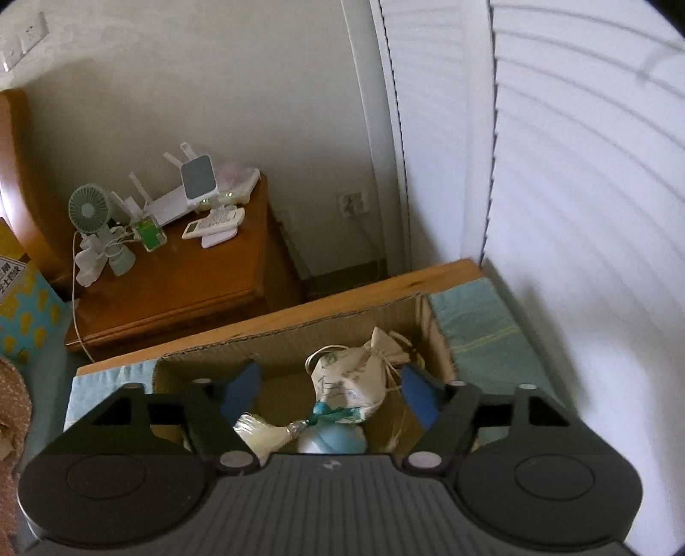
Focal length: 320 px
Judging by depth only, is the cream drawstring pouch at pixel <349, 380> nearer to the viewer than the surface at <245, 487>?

no

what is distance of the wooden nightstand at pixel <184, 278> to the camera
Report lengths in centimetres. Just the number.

51.8

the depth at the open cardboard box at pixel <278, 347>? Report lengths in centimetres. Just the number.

24.6

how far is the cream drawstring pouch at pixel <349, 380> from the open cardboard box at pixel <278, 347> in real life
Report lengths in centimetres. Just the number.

7.2

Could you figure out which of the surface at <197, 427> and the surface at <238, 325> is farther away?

surface at <238, 325>

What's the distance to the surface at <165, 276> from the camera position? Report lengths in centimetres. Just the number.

53.8

